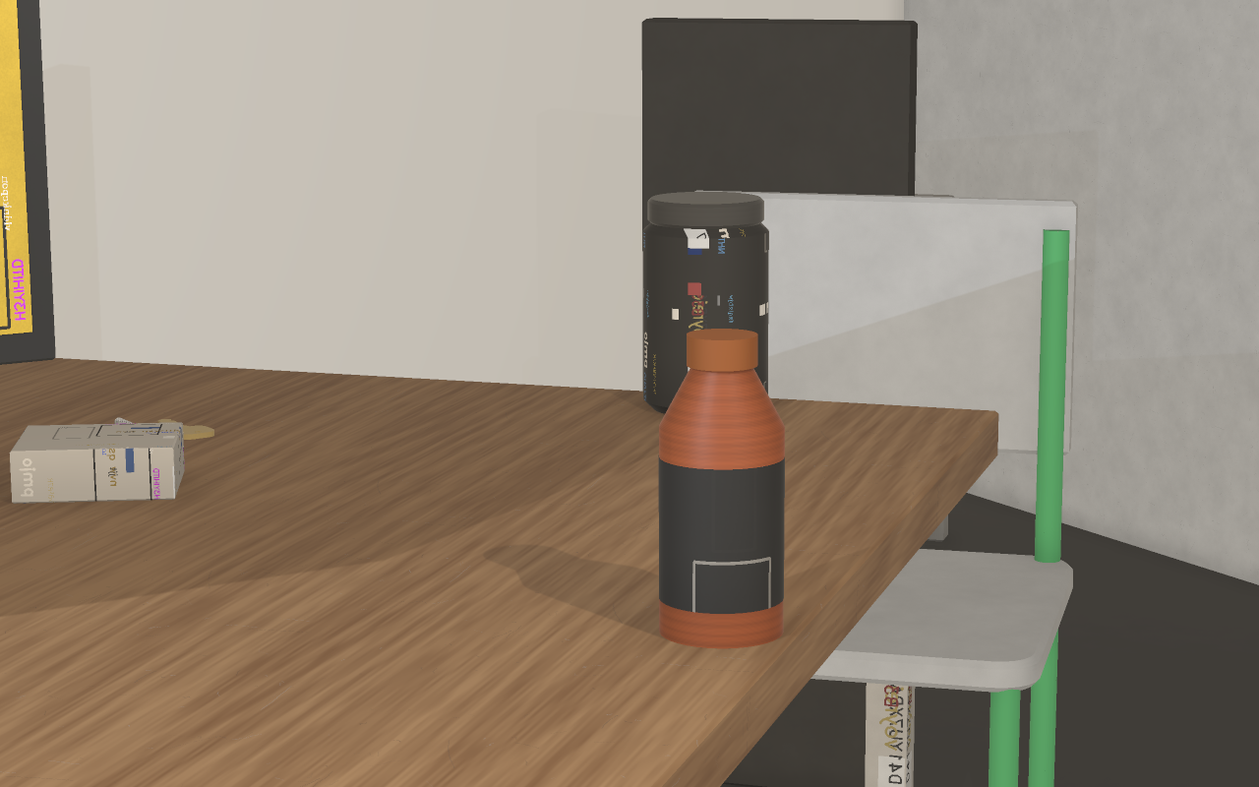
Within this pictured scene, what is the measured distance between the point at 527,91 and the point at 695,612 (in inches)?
147.60

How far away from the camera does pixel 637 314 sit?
16.275 ft

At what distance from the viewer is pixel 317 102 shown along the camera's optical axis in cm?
455.6

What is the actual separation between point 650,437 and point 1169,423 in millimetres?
3238

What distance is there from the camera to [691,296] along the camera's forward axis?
1.536 metres

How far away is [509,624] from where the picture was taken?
3.657 feet

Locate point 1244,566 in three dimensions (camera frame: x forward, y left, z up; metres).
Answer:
(4.465, -1.066, -0.299)

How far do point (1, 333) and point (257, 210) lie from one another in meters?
3.572

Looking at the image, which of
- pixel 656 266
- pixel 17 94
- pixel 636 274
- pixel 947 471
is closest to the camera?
pixel 17 94

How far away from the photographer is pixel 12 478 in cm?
133.8

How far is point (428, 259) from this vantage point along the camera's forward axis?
15.472 ft

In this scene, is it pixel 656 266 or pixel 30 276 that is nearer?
pixel 30 276

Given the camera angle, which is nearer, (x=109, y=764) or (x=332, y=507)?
(x=109, y=764)

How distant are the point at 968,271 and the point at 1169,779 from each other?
1.026 meters

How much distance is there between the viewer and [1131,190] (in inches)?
182.00

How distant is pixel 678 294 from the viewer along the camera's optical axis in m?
1.539

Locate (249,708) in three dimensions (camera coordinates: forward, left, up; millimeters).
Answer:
(1000, 147, -122)
